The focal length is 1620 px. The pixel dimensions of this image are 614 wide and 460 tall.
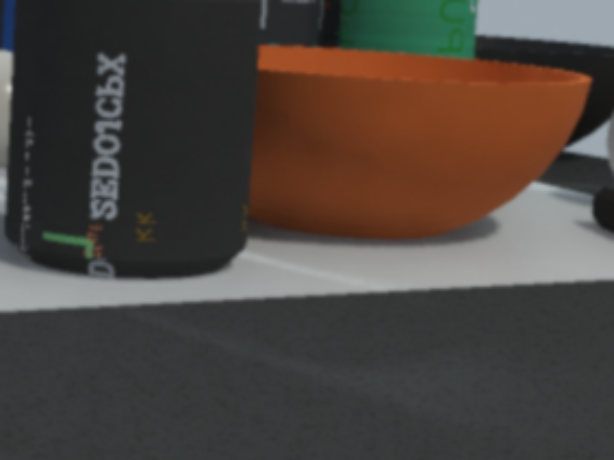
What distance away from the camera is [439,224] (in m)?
0.513

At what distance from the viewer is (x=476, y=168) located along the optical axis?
0.490 m

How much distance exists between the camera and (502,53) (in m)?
0.713

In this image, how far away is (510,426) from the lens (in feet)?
1.040

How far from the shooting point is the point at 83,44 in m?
0.412

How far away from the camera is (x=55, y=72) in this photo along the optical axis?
417 millimetres
